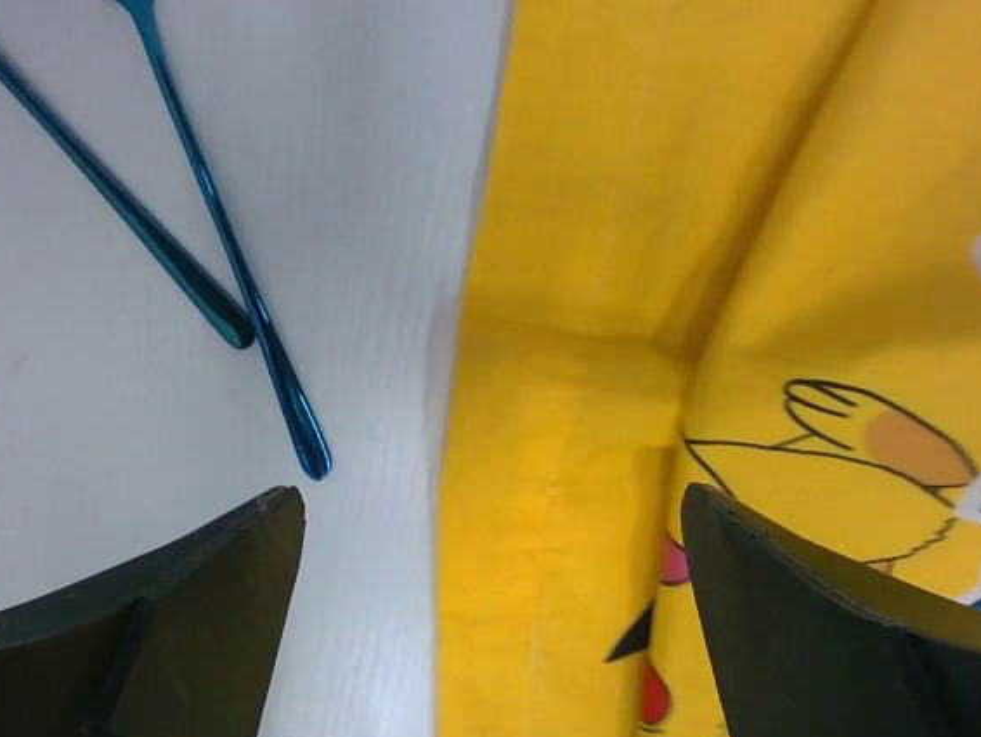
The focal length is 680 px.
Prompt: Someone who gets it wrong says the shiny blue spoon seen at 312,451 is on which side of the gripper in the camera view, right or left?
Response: right

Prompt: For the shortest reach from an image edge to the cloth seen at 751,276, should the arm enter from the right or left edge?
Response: right

